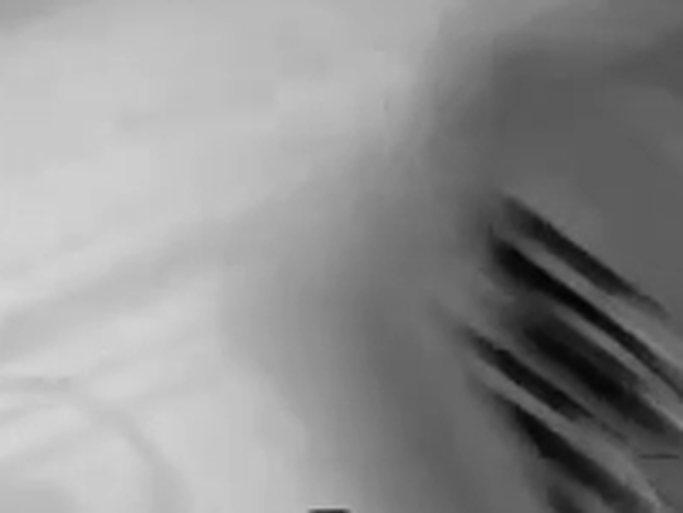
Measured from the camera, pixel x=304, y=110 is 0.207 meters away.
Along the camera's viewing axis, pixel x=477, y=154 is 0.203 meters out.
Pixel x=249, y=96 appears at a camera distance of 0.204 meters.
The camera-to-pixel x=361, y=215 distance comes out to 0.205 meters.
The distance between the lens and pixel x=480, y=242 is 0.202 meters.
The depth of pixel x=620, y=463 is 0.194 meters.
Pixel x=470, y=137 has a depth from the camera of 0.202 meters.
